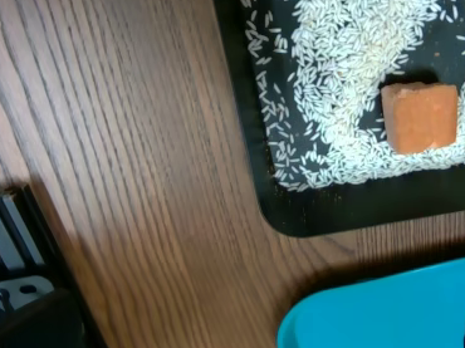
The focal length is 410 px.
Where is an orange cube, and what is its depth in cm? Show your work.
Location: (422, 118)
Endpoints: (383, 118), (456, 118)
Size in pixels = 456 - 383 = 73 px
Physical size ≈ 3.9 cm
Depth = focal length · physical size / size in pixels = 410 · 3.9 / 73 = 21.9 cm
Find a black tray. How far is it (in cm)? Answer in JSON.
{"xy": [285, 210], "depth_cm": 26.5}
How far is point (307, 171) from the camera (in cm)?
26.0
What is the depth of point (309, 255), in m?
0.29
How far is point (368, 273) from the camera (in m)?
0.30
